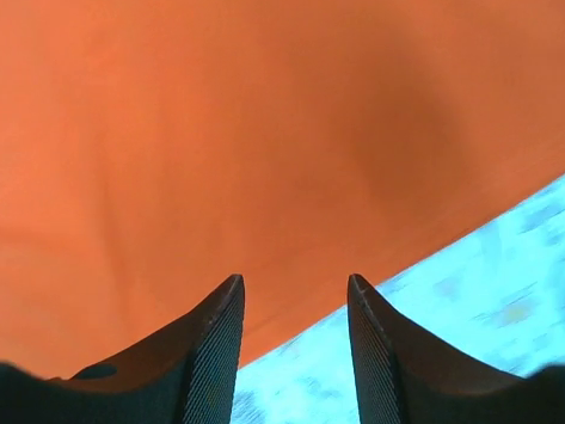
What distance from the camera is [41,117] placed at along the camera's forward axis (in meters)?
0.275

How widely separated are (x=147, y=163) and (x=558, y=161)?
0.717 feet

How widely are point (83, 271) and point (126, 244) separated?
3.8 centimetres

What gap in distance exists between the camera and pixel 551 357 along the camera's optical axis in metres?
0.258

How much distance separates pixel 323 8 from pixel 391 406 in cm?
20.3

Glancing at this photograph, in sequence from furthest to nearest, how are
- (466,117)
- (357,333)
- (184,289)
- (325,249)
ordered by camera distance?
(184,289), (325,249), (466,117), (357,333)

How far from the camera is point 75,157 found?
10.94 inches

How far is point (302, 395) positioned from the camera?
0.296m

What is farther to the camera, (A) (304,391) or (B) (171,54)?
(A) (304,391)

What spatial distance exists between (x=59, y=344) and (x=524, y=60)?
0.329 m

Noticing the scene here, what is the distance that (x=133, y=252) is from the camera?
28.9cm

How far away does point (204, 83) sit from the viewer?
0.824ft

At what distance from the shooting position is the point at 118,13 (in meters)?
0.249

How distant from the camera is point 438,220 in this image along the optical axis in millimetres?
248

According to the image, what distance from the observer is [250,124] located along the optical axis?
25.3 cm

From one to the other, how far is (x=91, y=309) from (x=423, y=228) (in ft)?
0.707

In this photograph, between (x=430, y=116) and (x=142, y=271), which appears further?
(x=142, y=271)

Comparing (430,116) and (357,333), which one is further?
(430,116)

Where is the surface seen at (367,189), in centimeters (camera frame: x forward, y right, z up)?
(25.1, 4.6, 1.2)

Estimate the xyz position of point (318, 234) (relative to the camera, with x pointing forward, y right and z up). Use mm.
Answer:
(264, 20, -13)

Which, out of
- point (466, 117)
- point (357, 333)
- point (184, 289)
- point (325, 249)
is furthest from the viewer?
point (184, 289)

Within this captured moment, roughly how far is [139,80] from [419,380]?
0.770 feet

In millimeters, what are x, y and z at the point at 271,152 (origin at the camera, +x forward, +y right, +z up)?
(255, -6, 32)
